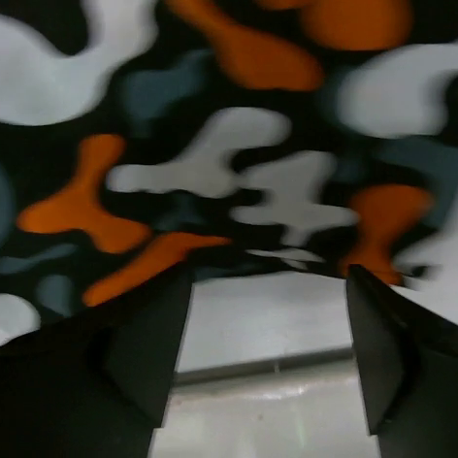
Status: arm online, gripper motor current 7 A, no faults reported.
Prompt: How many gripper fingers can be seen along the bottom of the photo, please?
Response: Two gripper fingers.

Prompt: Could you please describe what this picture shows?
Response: The picture shows a camouflage-style patterned item in black, orange, grey and white beside a pale surface, with dark gripper fingers at the lower corners.

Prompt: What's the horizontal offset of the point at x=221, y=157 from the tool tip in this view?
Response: 17 mm to the left

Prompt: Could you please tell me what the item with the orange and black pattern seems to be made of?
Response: It seems to be made of fabric.

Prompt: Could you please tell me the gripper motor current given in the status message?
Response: The gripper motor current is 7 A.

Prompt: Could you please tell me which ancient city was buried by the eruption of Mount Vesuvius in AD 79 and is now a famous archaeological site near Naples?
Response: That city was Pompeii.

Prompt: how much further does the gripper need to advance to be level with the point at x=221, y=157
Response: Around 28 mm

